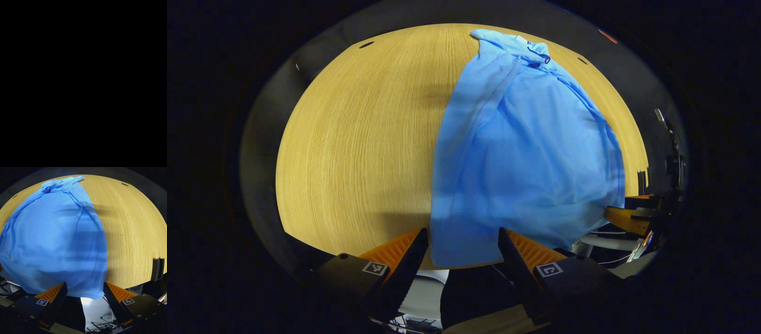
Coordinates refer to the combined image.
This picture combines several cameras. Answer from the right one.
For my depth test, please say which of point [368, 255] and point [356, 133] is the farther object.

Point [356, 133].

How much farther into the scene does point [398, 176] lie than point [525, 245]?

5.8 cm.

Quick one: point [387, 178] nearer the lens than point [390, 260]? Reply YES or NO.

NO.

